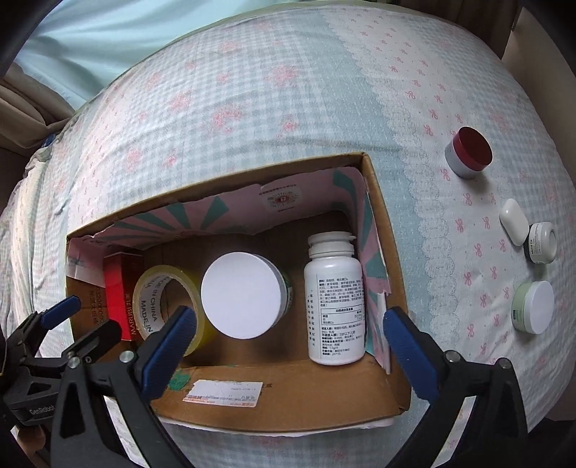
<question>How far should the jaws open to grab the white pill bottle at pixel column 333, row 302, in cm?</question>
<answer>4.6</answer>
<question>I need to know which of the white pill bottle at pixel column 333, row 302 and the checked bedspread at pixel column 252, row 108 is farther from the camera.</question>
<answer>checked bedspread</answer>
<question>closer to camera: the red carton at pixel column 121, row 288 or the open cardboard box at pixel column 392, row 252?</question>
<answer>open cardboard box</answer>
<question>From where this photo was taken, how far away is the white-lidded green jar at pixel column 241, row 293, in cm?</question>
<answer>16.1</answer>
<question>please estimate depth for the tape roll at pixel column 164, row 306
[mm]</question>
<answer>229</answer>
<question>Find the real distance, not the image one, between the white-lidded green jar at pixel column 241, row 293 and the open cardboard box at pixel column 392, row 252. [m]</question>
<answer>0.110</answer>
